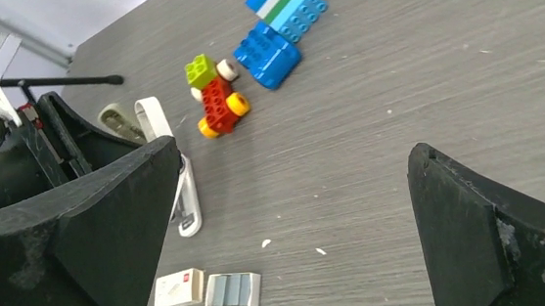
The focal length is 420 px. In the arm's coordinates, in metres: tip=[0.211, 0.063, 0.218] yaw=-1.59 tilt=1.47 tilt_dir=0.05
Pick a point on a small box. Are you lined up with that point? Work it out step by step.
Small box: pixel (177, 285)
Where the gripper would land, going straight down: (478, 259)
Offset right in the picture ≈ -0.293 m
Offset up in the picture ≈ 0.007 m (measured in the arm's xy plane; from this camera angle, the point appears below the landing spot)
Picture right, in the arm's axes = (cos(yaw), sin(yaw)) = (cos(-1.59), sin(-1.59)) = (-0.019, -1.000)
Picture up, in the arm's axes = (-sin(yaw), cos(yaw)) = (1.000, -0.019)
Move = offset right × picture right + offset up × picture up = -0.293 × (-0.019, -1.000) + 0.007 × (1.000, -0.019) = (0.013, 0.293) m
Target = tip + move = (0.211, 0.063) + (0.013, 0.293) = (0.224, 0.356) m
Distance to move = √(0.013² + 0.293²) = 0.293 m
Lined up (within 0.02 m)? 0.293 ≥ 0.02, so no
